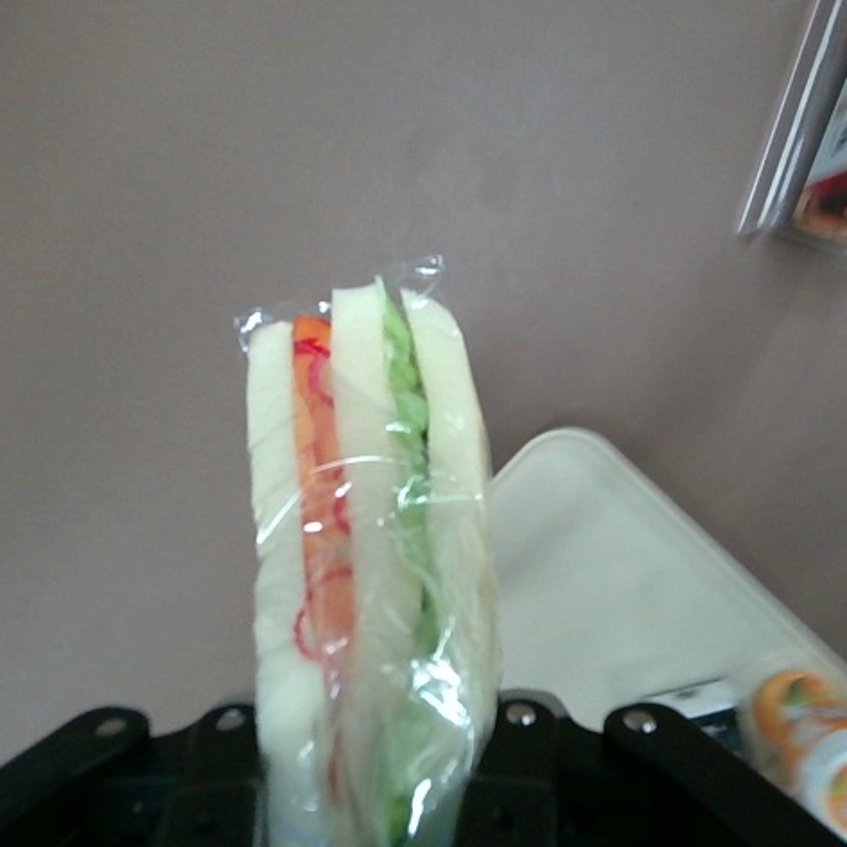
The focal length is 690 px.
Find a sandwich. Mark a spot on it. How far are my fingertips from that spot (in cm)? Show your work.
Where the fingertips would meet: at (406, 655), depth ~ 15.5 cm
Sandwich: at (375, 630), depth ~ 11.6 cm
Ahead = object depth - fingertip depth = 11.6 - 15.5 = -3.9 cm
Right of the fingertips ~ -0.3 cm
Down from the fingertips ~ -1.8 cm
Total distance = sqrt(ahead**2 + right**2 + down**2) = sqrt((-3.9)**2 + (-0.3)**2 + (-1.8)**2) = 4.3 cm
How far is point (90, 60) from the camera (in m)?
0.39
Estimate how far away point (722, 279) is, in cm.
38.9
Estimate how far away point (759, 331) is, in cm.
39.1
